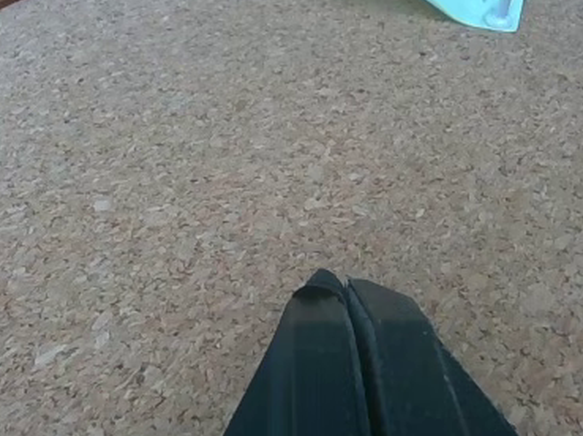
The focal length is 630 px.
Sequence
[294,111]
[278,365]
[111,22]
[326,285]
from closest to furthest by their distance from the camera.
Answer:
[278,365] < [326,285] < [294,111] < [111,22]

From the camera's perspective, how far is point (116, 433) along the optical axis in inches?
3.60

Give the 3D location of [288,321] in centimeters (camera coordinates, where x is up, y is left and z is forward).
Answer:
(-1.5, 0.1, 8.9)

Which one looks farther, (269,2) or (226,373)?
(269,2)

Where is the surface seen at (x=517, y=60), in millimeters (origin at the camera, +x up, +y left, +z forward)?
(41, -58, 160)

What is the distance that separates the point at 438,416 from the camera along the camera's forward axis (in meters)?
0.066

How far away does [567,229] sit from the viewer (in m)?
0.118

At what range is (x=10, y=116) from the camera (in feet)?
0.489

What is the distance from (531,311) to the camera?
0.105 meters

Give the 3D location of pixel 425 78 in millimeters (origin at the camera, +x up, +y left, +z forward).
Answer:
(35, -34, 156)

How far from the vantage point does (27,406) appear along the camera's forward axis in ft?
0.311

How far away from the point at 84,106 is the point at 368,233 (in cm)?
7.9

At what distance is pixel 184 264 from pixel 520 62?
0.339 feet

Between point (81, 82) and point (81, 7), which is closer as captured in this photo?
point (81, 82)

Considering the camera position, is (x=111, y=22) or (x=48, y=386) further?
(x=111, y=22)

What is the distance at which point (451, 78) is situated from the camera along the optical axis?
0.156m

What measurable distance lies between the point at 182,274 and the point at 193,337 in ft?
0.047

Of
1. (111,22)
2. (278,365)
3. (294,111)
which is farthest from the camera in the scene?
(111,22)

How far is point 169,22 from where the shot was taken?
179 millimetres

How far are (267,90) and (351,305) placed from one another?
78 millimetres

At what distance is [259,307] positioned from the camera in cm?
10.7

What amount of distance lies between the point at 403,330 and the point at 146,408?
42 mm
